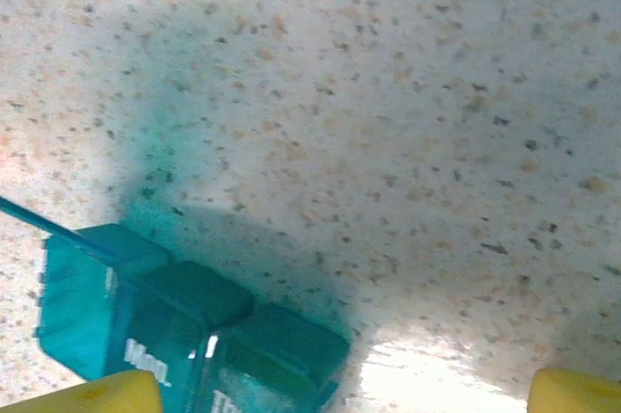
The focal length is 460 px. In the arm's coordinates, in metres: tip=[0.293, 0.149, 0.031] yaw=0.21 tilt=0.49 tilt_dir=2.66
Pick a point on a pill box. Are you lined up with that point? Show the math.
Pill box: pixel (185, 347)
Where the gripper would land: (376, 349)
Offset right in the picture: about -0.040 m
Offset up in the picture: about 0.003 m
Picture right, in the arm's axes = (cos(yaw), sin(yaw)) = (cos(0.21), sin(0.21)) = (0.978, 0.208)
Picture up, in the arm's axes = (-sin(yaw), cos(yaw)) = (-0.208, 0.978)
Move = offset right * picture right + offset up * picture up = -0.040 * (0.978, 0.208) + 0.003 * (-0.208, 0.978) = (-0.040, -0.005) m
Target = tip + move = (0.293, 0.149) + (-0.040, -0.005) = (0.253, 0.144) m
Length of the move = sqrt((-0.040)^2 + (-0.005)^2) = 0.040 m
Lined up (within 0.02 m)? 0.040 >= 0.02, so no
